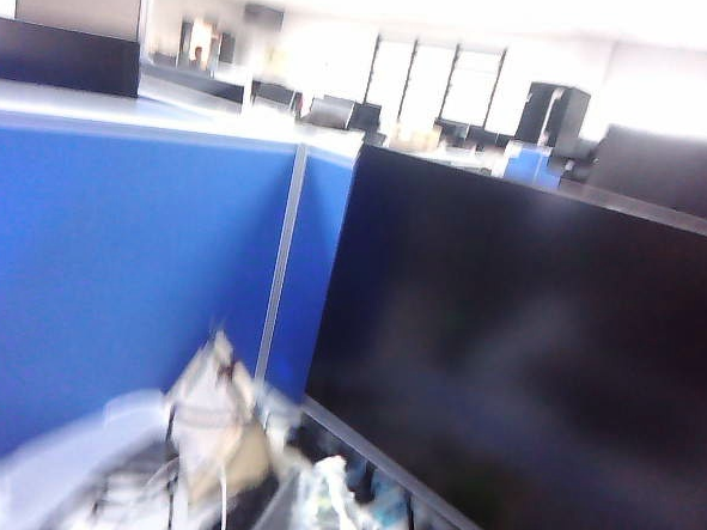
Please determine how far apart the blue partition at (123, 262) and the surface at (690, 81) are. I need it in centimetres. about 579.9 centimetres
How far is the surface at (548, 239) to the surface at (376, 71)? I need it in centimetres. about 601.2 centimetres
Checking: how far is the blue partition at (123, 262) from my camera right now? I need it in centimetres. about 69.8 centimetres
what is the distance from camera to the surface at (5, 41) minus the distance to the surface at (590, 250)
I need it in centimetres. about 62.1 centimetres
